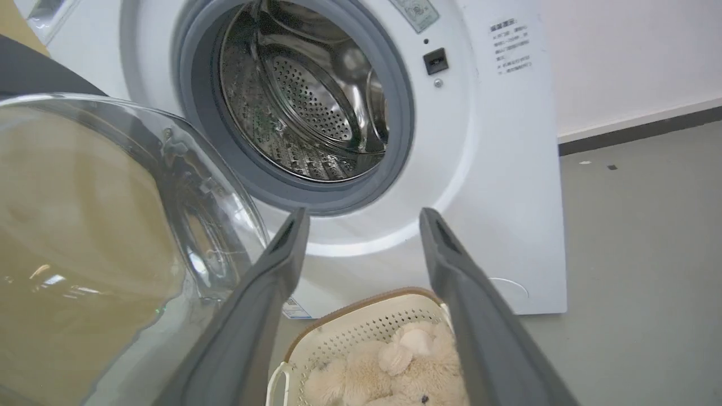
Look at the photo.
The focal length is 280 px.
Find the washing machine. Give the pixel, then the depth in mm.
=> column 496, row 169, 319 mm
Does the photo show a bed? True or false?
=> False.
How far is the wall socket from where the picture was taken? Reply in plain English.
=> The camera can't see the wall socket from here.
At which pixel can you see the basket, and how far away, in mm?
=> column 349, row 332, 515 mm
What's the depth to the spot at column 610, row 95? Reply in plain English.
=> From the lens, the spot at column 610, row 95 is about 669 mm away.
